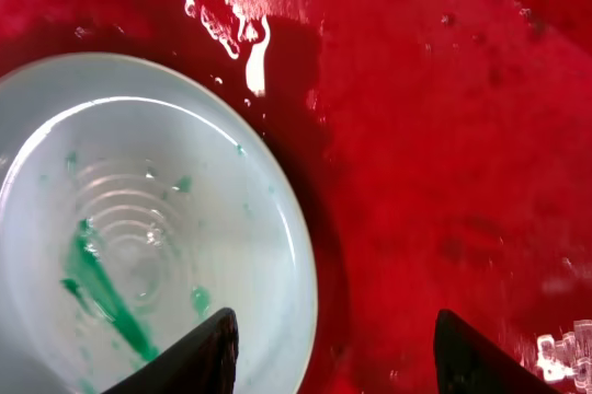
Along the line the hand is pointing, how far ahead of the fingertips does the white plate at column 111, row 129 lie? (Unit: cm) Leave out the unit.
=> 8.2
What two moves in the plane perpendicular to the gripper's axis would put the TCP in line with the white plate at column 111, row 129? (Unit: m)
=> left: 0.100; up: 0.033
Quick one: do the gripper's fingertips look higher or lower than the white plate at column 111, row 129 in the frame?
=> lower
